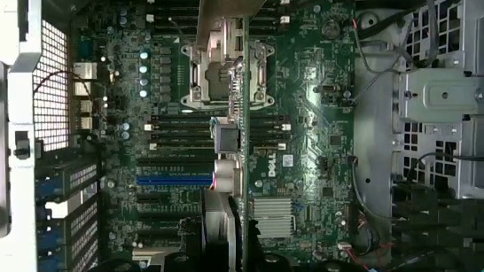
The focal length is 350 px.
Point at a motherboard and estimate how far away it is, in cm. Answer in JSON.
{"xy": [156, 135], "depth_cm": 37.8}
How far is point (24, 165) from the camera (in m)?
0.239
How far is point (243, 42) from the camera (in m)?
0.127
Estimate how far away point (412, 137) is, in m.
0.387
